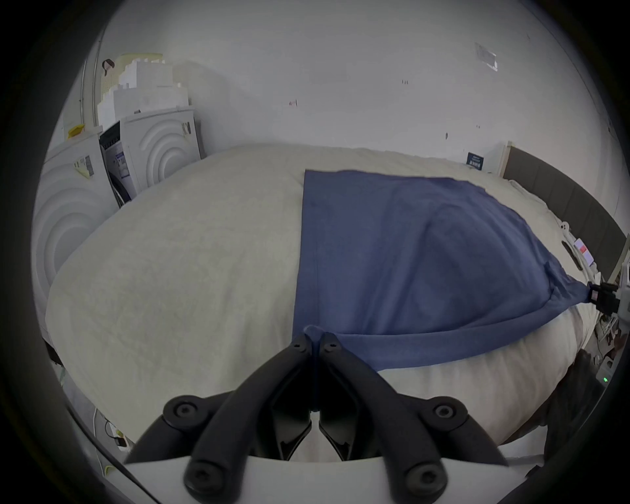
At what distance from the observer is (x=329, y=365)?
7.7 cm

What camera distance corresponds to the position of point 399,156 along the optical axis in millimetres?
764

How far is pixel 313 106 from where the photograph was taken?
836 millimetres

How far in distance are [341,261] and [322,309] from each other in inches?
2.54

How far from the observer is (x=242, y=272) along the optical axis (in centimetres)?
19.2

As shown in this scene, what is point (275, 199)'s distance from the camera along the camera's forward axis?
12.86 inches

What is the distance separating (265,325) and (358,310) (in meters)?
0.08

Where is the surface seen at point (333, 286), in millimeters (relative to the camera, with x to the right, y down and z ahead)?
(17, 32, 178)

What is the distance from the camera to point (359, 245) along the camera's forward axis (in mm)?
222

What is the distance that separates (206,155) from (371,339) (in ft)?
4.52

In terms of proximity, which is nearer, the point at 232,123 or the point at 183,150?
the point at 183,150

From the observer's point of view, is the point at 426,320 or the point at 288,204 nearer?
the point at 426,320

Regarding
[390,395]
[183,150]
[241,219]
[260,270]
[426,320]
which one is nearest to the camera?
[390,395]

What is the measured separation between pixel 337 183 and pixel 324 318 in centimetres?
29.4

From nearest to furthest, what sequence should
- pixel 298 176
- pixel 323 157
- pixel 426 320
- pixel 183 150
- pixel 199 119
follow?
pixel 426 320 < pixel 298 176 < pixel 323 157 < pixel 183 150 < pixel 199 119

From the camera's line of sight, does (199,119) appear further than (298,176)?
Yes

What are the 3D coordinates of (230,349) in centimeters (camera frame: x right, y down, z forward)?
(-6.9, 7.8, 12.7)

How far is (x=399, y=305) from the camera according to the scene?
0.532ft

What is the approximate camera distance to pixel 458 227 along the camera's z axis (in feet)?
0.81

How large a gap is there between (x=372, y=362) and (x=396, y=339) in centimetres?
2.6

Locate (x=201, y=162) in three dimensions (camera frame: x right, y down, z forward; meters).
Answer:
(-0.503, -0.396, 0.658)

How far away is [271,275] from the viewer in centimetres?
19.2

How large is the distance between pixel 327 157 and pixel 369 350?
63.2cm
